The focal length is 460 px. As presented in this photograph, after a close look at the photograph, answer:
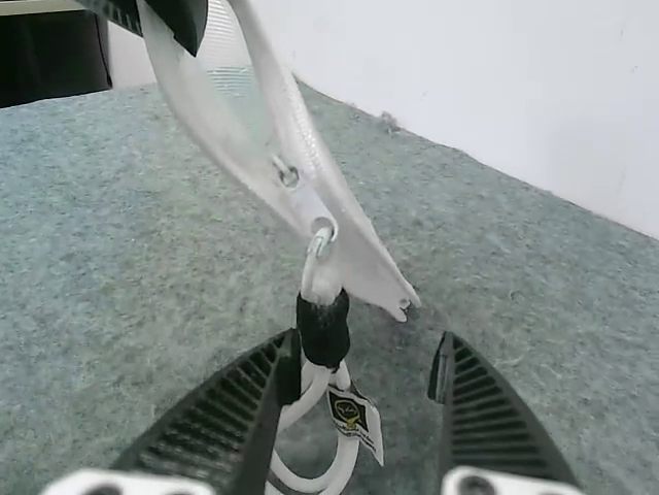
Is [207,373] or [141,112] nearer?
[207,373]

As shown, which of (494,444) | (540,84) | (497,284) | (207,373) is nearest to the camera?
(494,444)

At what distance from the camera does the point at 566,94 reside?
1.336 ft

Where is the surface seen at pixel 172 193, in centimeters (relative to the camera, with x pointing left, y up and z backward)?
(13.0, 4.2, -36.2)

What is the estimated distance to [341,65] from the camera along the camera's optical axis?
0.586 meters

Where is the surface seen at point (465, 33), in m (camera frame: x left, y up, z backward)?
(-0.124, 0.209, -0.455)

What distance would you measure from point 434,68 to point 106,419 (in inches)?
17.22

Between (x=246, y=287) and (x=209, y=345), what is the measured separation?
48 millimetres

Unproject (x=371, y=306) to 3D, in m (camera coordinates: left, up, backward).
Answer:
(-0.020, -0.037, -0.289)

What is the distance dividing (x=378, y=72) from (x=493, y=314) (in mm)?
357

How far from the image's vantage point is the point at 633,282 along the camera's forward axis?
1.106 ft

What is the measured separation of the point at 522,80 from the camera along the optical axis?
0.431 metres

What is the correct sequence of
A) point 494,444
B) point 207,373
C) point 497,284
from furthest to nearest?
1. point 497,284
2. point 207,373
3. point 494,444

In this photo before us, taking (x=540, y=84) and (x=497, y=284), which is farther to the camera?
(x=540, y=84)

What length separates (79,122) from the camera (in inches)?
17.13

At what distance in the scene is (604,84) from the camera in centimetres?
38.2

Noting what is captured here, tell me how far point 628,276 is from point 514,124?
183mm

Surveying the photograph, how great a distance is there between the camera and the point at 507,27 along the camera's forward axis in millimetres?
425

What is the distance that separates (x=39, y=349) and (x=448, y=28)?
0.441 metres

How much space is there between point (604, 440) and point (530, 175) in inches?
10.93

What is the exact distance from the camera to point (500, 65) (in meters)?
0.441

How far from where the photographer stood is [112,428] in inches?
8.66

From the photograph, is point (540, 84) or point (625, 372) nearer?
point (625, 372)
